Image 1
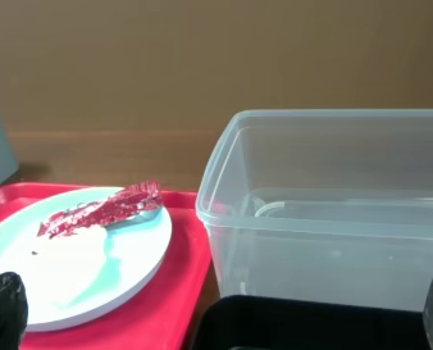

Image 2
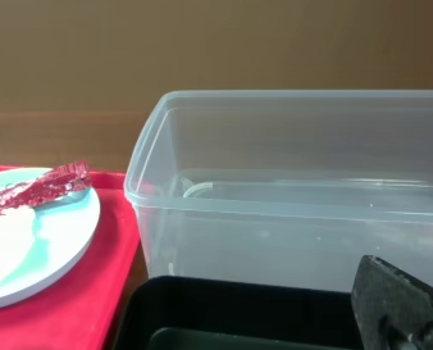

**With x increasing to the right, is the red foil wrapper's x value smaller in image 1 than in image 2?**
No.

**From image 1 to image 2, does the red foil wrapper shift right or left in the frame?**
Left.

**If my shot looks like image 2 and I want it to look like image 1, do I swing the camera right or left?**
Left.

